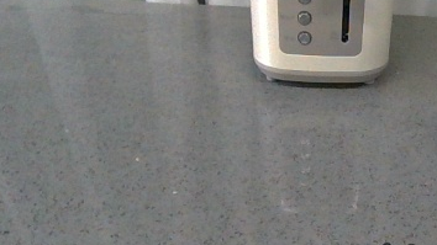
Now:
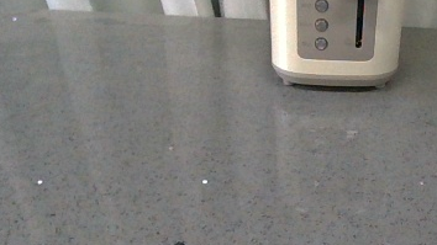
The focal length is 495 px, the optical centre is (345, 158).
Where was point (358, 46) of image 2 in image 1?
[345, 40]
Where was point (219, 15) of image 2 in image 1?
[202, 2]
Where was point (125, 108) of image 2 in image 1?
[95, 107]
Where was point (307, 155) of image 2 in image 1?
[288, 161]
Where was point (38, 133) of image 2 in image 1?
[0, 136]
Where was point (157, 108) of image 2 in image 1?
[130, 107]
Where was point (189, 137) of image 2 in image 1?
[162, 140]
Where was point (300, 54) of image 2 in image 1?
[282, 49]
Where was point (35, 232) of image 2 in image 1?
out of view
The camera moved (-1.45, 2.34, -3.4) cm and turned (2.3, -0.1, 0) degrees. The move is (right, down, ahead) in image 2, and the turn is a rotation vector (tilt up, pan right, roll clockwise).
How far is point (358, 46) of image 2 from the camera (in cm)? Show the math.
Same point in image 1: (345, 40)
Lens distortion: small
With the camera's turn undone = (345, 40) rotated by (-2.3, 0.1, 0) degrees = (346, 61)
Disparity in y = 61 - 46 = 15 px
Pixels from centre = 61 - 158 = -97 px
Depth = (focal length * move down - pixels from centre * move ahead) / disparity = (495 * 2.34 - (-97) * (-3.4)) / 15 = (1158.3 - 329.8) / 15 = 828.5 / 15 = 55.2 cm
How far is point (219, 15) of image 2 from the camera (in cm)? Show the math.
Same point in image 1: (202, 2)
Lens distortion: small
With the camera's turn undone = (202, 2) rotated by (-2.3, 0.1, 0) degrees = (205, 24)
Disparity in x = 205 - 219 = -14 px
Pixels from centre = 205 - 345 = -140 px
Depth = (focal length * move right - pixels from centre * move ahead) / disparity = (495 * (-1.45) - (-140) * (-3.4)) / (-14) = (-717.75 - 476) / (-14) = -1193.75 / (-14) = 85.3 cm
